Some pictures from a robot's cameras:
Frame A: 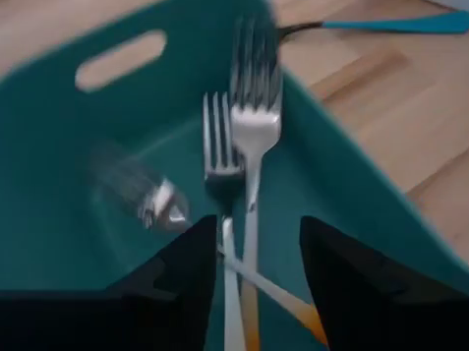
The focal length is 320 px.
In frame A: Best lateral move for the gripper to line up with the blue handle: right.
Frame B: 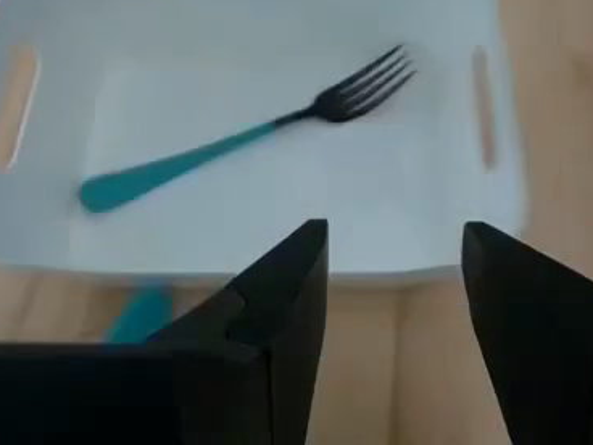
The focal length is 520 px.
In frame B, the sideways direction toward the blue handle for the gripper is left.
